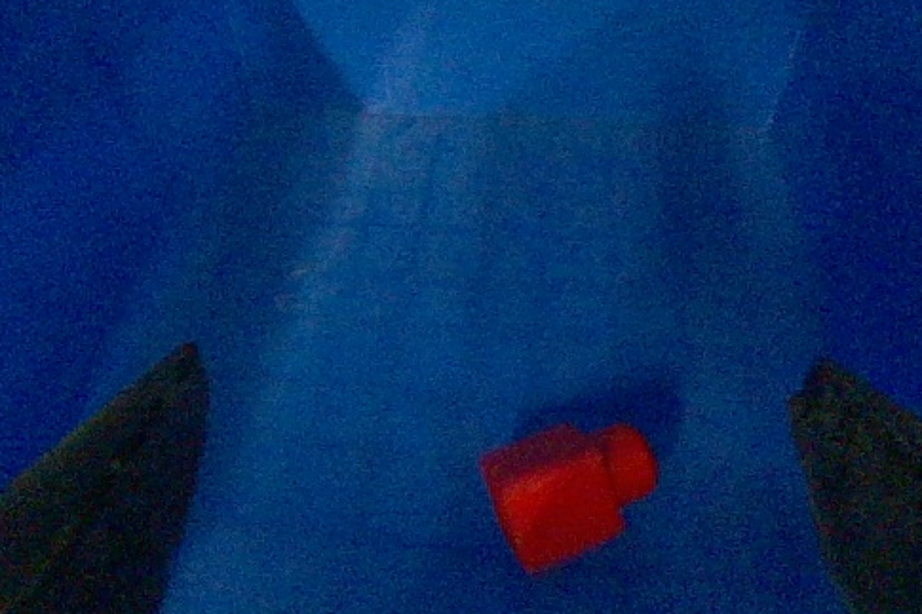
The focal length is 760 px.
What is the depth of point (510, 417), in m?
0.32
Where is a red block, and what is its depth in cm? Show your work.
Pixel: (565, 491)
Edge pixels: (499, 519), (655, 454)
Apparent size = sqrt((655 - 499)**2 + (519 - 454)**2) = 169 px
Physical size ~ 6.1 cm
Depth = focal length * physical size / apparent size = 760 * 6.1 / 169 = 27.4 cm
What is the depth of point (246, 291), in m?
0.38
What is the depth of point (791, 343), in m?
0.34
